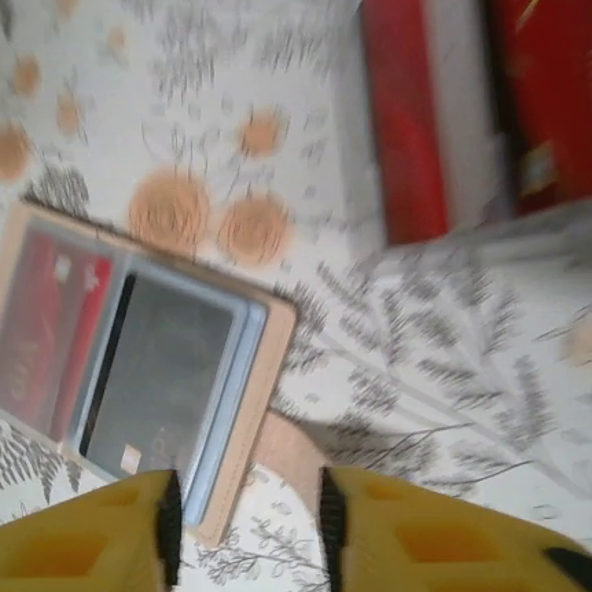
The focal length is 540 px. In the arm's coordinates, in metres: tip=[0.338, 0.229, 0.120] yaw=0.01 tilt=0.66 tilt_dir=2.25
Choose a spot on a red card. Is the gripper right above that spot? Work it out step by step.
Red card: at (43, 323)
Spot straight below the gripper: (381, 405)
Gap right in the image ≈ -0.153 m
Gap up in the image ≈ 0.031 m
Image right, in the arm's axes = (cos(yaw), sin(yaw)) = (cos(0.01), sin(0.01)) = (1.000, 0.010)
Image up, in the arm's axes = (-sin(yaw), cos(yaw)) = (-0.010, 1.000)
Move = gap right · image right + gap up · image up = -0.153 · (1.000, 0.010) + 0.031 · (-0.010, 1.000) = (-0.153, 0.029) m
New position = tip + move = (0.338, 0.229) + (-0.153, 0.029) = (0.185, 0.258) m
Length of the move = √((-0.153)² + 0.029²) = 0.156 m
Lined up (within 0.02 m)? 0.156 ≥ 0.02, so no
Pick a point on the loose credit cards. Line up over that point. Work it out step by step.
Loose credit cards: at (572, 69)
Spot straight below the gripper: (381, 405)
Gap right in the image ≈ 0.057 m
Gap up in the image ≈ 0.084 m
Image right, in the arm's axes = (cos(yaw), sin(yaw)) = (cos(0.01), sin(0.01)) = (1.000, 0.010)
Image up, in the arm's axes = (-sin(yaw), cos(yaw)) = (-0.010, 1.000)
Move = gap right · image right + gap up · image up = 0.057 · (1.000, 0.010) + 0.084 · (-0.010, 1.000) = (0.056, 0.085) m
New position = tip + move = (0.338, 0.229) + (0.056, 0.085) = (0.394, 0.314) m
Length of the move = √(0.056² + 0.085²) = 0.102 m
Lined up already (within 0.02 m)? 0.102 ≥ 0.02, so no
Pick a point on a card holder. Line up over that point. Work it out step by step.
Card holder: at (257, 359)
Spot straight below the gripper: (381, 405)
Gap right in the image ≈ -0.047 m
Gap up in the image ≈ 0.015 m
Image right, in the arm's axes = (cos(yaw), sin(yaw)) = (cos(0.01), sin(0.01)) = (1.000, 0.010)
Image up, in the arm's axes = (-sin(yaw), cos(yaw)) = (-0.010, 1.000)
Move = gap right · image right + gap up · image up = -0.047 · (1.000, 0.010) + 0.015 · (-0.010, 1.000) = (-0.047, 0.015) m
New position = tip + move = (0.338, 0.229) + (-0.047, 0.015) = (0.291, 0.244) m
Length of the move = √((-0.047)² + 0.015²) = 0.049 m
Lined up already (within 0.02 m)? 0.049 ≥ 0.02, so no
